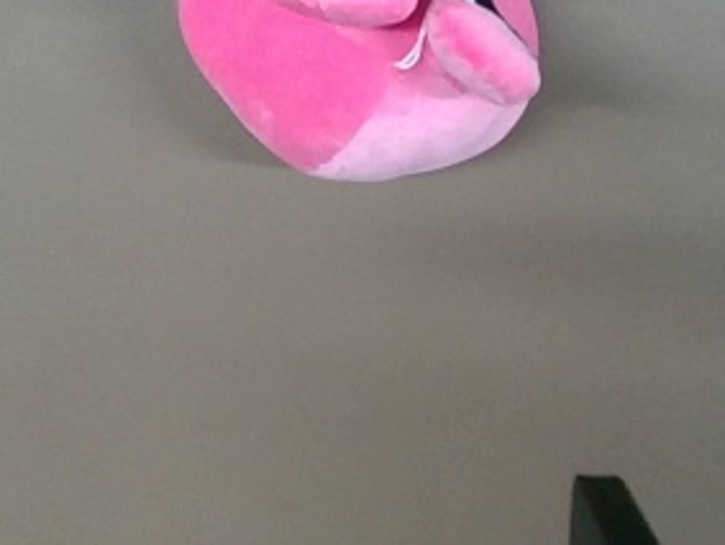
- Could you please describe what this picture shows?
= A pink plush toy, partly cut off by the top of the frame, rests on a plain grey surface, with a dark object poking in at the bottom right.
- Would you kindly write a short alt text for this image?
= Partial view of a pink stuffed toy on a plain grey surface.
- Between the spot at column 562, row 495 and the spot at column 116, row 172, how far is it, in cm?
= 35.0
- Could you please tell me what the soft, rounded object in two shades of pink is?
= It appears to be a plush toy.
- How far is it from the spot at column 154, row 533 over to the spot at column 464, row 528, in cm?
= 20.1
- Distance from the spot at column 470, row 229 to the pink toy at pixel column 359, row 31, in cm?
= 20.9
